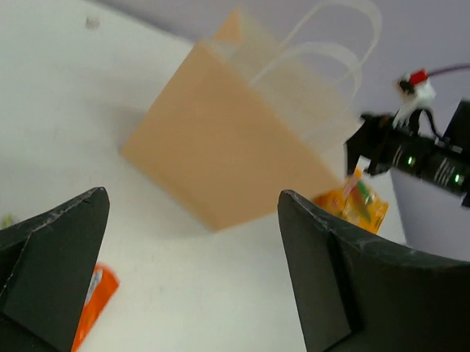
Tell me whether the jaws would still fall short of the bag seen at (244, 126) once pushed 0.068 m along their axis. Yes or no?
Answer:
Yes.
The gripper must shift which way to line up with the bag seen at (244, 126), left or right?
Answer:
Right.
